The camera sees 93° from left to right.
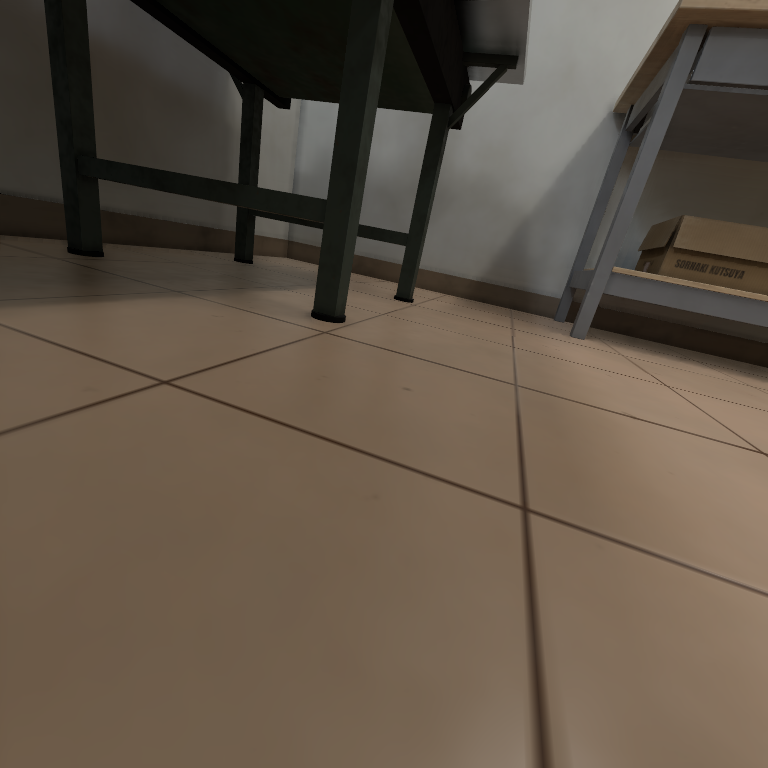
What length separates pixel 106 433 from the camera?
0.833ft

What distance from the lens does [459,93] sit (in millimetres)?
1119

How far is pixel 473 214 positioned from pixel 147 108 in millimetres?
1355

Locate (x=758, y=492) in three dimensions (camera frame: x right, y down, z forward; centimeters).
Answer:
(38.1, 11.0, 37.1)

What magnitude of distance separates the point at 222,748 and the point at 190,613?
0.051m

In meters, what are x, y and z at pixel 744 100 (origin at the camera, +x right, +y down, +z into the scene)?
(0.996, -0.783, 1.008)

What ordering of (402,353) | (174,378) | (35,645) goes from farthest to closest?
(402,353) > (174,378) > (35,645)

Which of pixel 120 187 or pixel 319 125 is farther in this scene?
pixel 319 125

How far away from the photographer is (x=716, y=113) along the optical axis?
110.1cm

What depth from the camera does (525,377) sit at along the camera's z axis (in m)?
0.623

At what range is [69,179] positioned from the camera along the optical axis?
33.11 inches

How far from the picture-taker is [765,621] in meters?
0.210

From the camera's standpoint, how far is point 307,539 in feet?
0.658

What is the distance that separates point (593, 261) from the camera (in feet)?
5.544

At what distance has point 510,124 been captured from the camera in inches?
64.82

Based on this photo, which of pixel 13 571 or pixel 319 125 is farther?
pixel 319 125

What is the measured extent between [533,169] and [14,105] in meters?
1.793

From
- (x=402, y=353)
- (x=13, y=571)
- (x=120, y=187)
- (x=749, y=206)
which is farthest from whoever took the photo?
(x=749, y=206)

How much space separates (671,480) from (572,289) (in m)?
1.512

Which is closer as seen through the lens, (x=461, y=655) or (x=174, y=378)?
(x=461, y=655)

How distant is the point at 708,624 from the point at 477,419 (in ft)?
0.784

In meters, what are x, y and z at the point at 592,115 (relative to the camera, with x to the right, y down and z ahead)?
(0.885, -1.139, 1.549)

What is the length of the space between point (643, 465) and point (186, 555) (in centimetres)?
41.7
